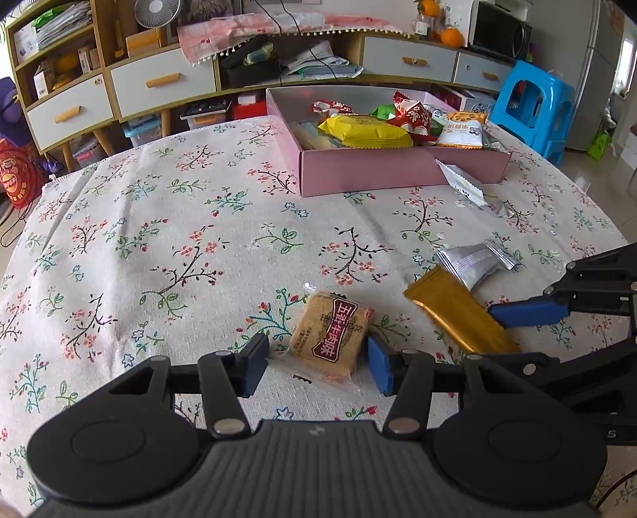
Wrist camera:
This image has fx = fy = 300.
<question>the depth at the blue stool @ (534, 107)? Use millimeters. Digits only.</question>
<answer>1109</answer>
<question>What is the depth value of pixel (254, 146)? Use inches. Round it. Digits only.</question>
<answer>12</answer>
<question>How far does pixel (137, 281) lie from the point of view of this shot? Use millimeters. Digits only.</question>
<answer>186</answer>
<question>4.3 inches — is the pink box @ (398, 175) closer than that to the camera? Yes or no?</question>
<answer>No.</answer>
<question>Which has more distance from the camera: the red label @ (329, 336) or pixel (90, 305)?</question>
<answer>pixel (90, 305)</answer>
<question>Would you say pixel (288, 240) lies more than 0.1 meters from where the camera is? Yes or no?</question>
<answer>Yes.</answer>
